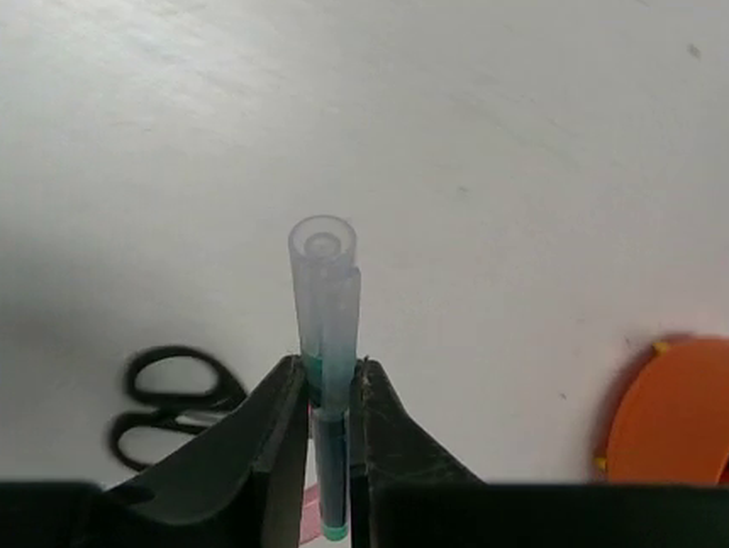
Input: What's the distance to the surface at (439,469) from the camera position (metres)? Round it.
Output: 0.08 m
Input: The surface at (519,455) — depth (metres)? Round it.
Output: 0.43 m
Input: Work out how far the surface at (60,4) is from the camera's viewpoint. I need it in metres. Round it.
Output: 0.26 m
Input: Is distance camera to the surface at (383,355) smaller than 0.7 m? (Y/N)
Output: Y
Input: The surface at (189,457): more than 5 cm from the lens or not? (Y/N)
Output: Y
